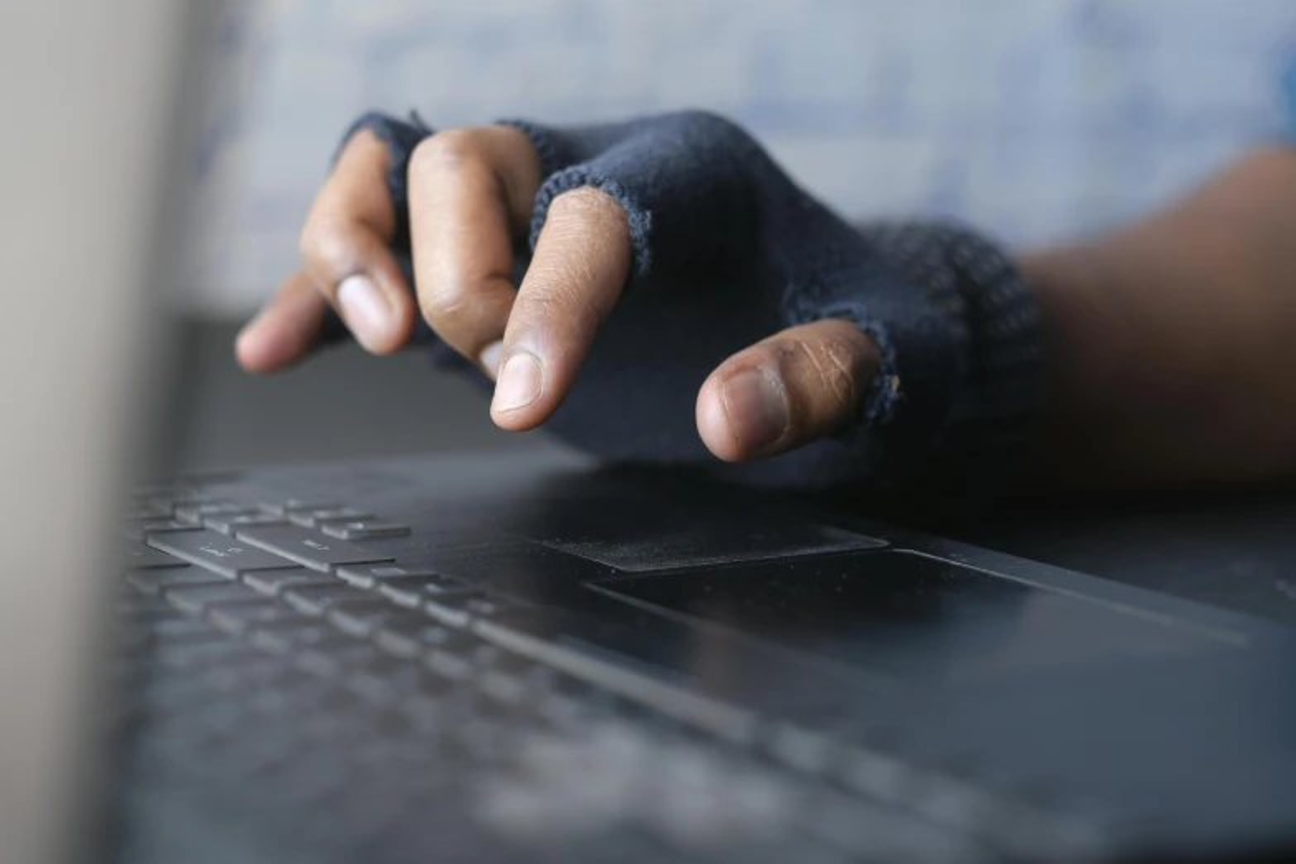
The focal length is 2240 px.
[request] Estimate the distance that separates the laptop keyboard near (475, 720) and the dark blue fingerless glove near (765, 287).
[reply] 21.0 centimetres
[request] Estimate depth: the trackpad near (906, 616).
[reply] 34.4 centimetres
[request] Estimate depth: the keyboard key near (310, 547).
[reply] 38.0 centimetres
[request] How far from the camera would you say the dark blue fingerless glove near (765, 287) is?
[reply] 48.1 centimetres
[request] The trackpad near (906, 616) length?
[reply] 9.6 centimetres
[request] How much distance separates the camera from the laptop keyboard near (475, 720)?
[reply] 28.8 centimetres
